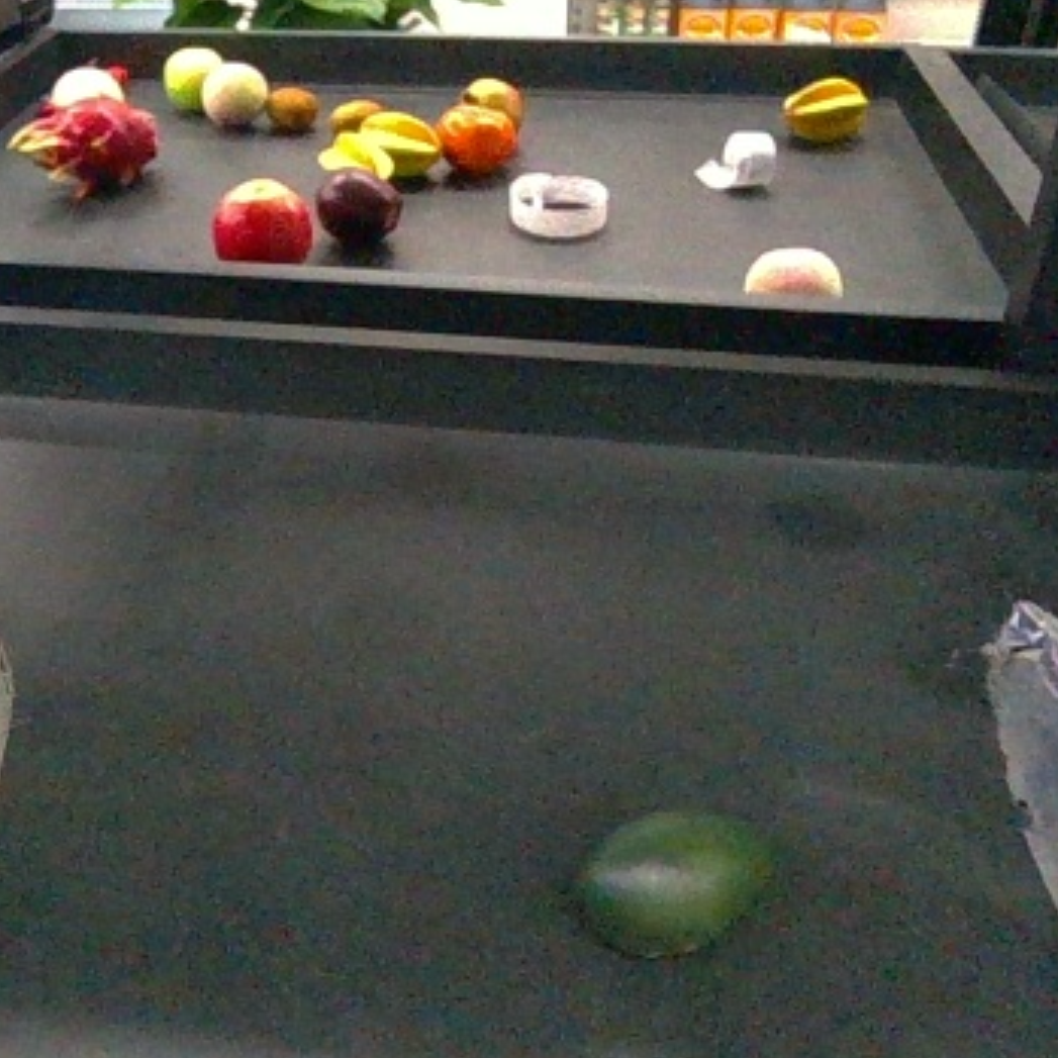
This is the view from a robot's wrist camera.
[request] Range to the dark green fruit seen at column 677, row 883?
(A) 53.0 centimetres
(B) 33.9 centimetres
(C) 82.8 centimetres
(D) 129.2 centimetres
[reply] (A) 53.0 centimetres
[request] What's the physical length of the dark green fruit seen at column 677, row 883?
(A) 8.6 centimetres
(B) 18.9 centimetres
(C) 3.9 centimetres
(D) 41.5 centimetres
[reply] (A) 8.6 centimetres
